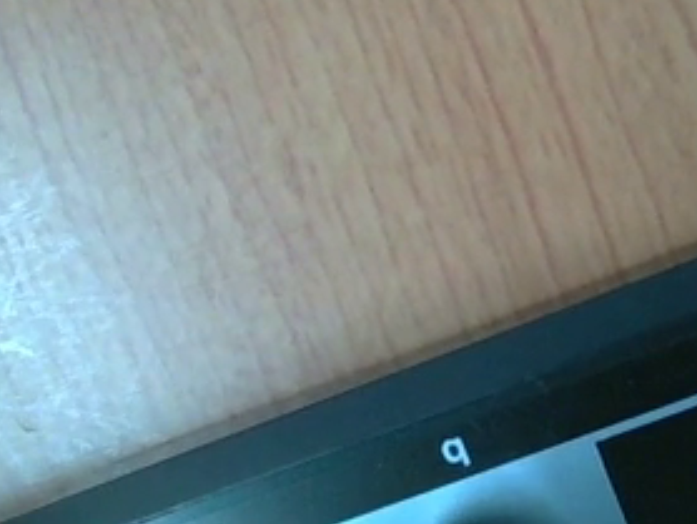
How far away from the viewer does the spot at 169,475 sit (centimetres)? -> Looks like 12.3 centimeters.
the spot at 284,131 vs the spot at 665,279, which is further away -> It would be the spot at 284,131.
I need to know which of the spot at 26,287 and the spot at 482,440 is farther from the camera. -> It's the spot at 26,287.
